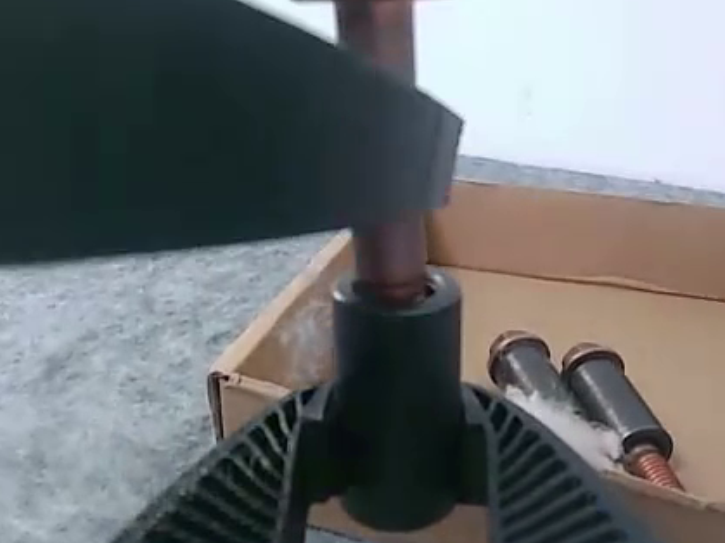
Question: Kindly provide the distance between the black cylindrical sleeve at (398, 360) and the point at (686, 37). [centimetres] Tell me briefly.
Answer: ~34.2 centimeters

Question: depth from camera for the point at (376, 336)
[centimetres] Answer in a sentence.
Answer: That's 10.6 centimeters.

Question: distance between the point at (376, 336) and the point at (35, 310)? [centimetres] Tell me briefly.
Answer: 24.5 centimeters

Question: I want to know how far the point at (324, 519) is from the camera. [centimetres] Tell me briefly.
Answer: Maybe 20.6 centimeters.

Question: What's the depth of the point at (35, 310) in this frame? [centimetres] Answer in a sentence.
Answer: I'd estimate 31.6 centimeters.

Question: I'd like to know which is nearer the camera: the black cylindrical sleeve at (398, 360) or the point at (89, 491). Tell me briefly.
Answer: The black cylindrical sleeve at (398, 360).

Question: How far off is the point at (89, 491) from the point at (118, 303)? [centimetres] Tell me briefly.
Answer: 10.4 centimeters

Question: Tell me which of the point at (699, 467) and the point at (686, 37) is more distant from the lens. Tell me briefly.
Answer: Probably the point at (686, 37).

